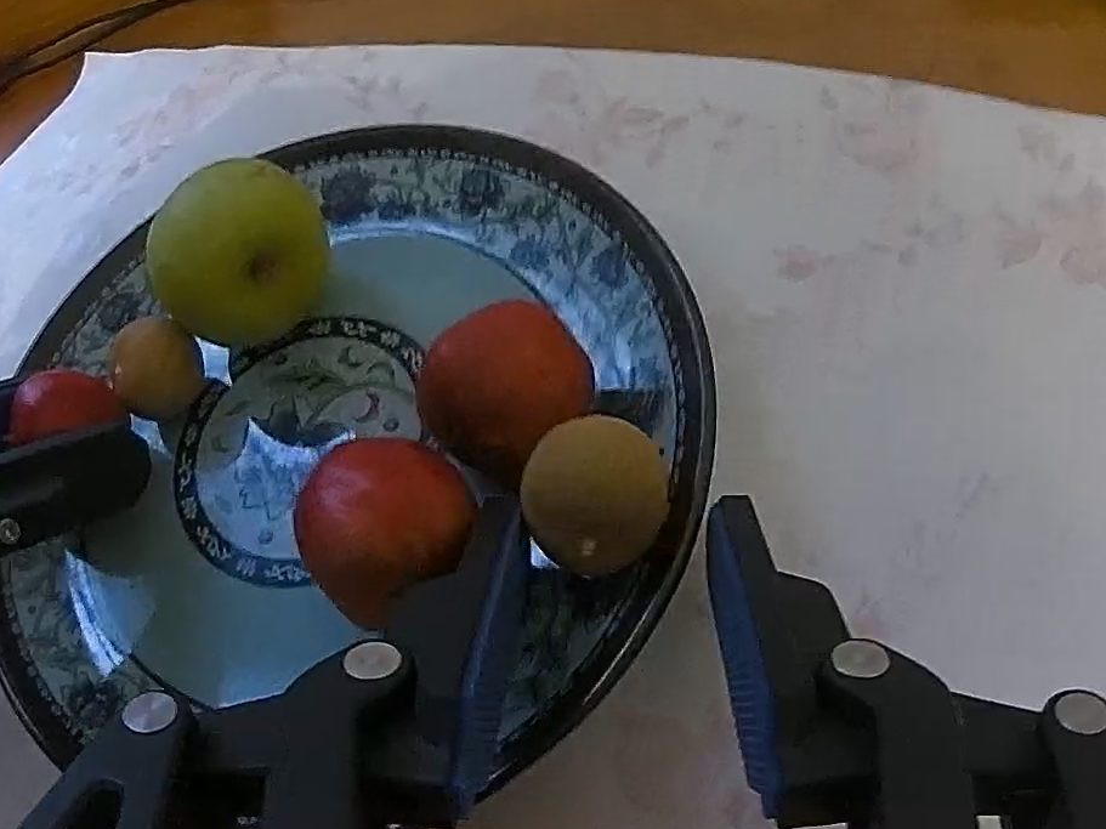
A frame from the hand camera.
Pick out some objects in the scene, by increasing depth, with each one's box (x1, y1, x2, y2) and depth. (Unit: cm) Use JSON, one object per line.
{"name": "brown round fruit", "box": [294, 438, 476, 629], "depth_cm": 10.8}
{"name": "brown round fruit", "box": [521, 415, 669, 575], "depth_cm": 11.0}
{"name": "brown round fruit", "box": [416, 301, 594, 488], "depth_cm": 12.5}
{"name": "brown round fruit", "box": [108, 317, 205, 421], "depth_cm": 14.2}
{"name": "green apple", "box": [146, 158, 329, 346], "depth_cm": 14.2}

